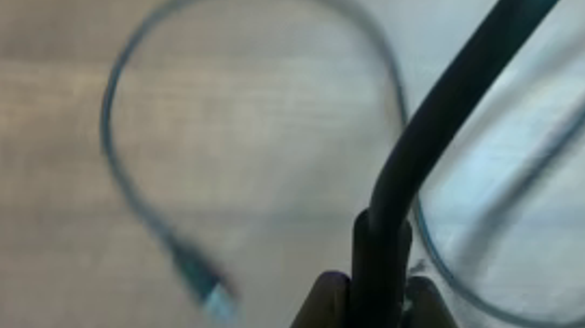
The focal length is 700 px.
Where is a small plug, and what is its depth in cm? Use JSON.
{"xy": [203, 279], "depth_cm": 34.7}
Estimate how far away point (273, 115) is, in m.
0.362
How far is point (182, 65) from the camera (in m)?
0.365
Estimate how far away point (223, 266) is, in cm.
34.8
